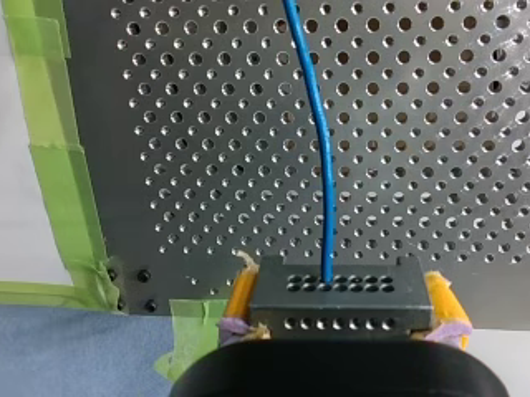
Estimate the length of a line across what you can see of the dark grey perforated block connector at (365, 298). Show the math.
Real span: about 4.0 cm
Opposite edges: (253, 296), (428, 300)
Apparent span = sqrt((428 - 253)^2 + (300 - 296)^2) = 175 px
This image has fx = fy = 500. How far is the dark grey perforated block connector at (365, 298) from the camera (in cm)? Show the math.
Distance = focal length * real span / apparent span = 500 * 4.0 / 175 = 11.4 cm
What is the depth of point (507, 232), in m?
0.373
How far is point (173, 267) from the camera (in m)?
0.417
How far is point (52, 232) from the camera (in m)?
0.414
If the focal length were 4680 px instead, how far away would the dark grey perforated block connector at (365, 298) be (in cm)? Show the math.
Distance = focal length * real span / apparent span = 4680 * 4.0 / 175 = 107.0 cm
